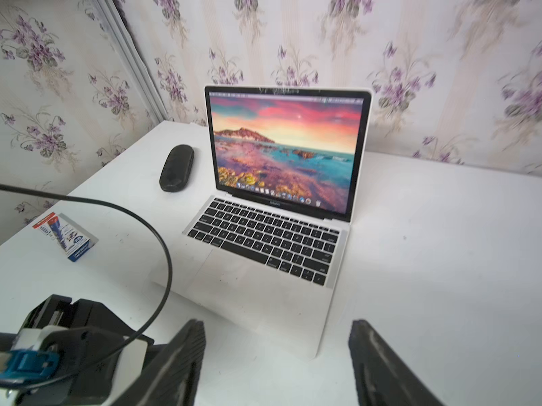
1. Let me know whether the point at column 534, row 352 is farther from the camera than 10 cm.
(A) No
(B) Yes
(B) Yes
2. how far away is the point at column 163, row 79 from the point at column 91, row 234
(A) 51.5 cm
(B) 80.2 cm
(A) 51.5 cm
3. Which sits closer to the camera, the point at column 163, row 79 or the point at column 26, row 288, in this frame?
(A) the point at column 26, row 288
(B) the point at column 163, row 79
(A) the point at column 26, row 288
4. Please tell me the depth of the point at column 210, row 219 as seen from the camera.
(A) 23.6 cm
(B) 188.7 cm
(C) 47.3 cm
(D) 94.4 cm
(C) 47.3 cm
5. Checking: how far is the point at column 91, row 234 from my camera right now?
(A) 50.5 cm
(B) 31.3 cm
(A) 50.5 cm
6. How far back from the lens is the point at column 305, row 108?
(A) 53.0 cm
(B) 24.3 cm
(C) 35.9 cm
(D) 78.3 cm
(C) 35.9 cm
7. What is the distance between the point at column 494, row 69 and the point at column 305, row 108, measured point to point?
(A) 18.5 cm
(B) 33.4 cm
(B) 33.4 cm
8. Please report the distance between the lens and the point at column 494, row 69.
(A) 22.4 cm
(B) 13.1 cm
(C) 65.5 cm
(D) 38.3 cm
(D) 38.3 cm
